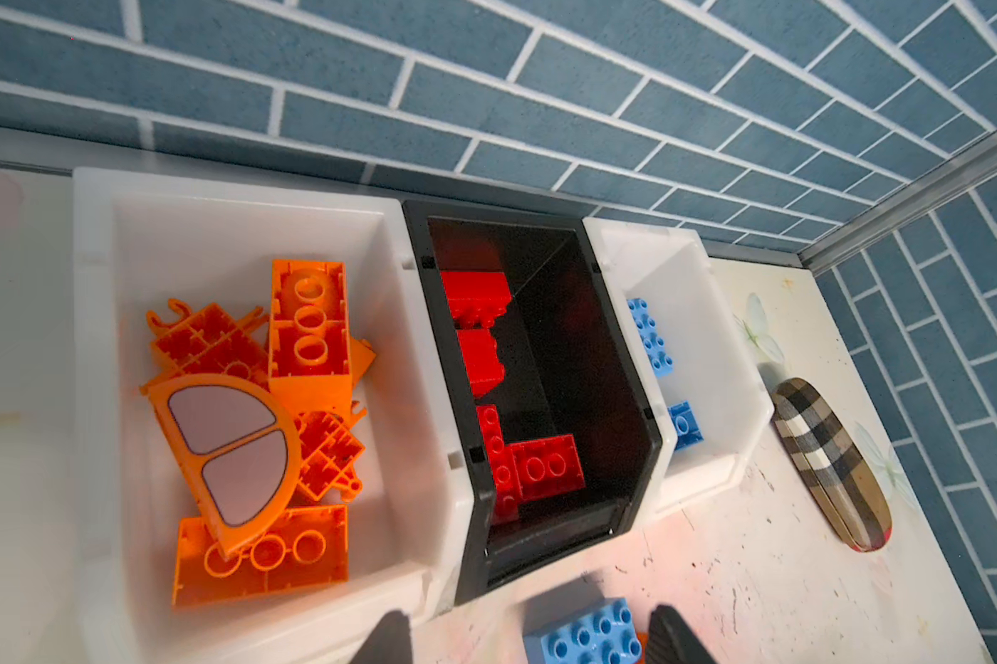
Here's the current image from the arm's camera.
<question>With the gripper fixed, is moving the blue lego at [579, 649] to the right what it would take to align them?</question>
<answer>no</answer>
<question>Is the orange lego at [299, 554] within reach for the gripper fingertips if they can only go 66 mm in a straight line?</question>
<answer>no</answer>
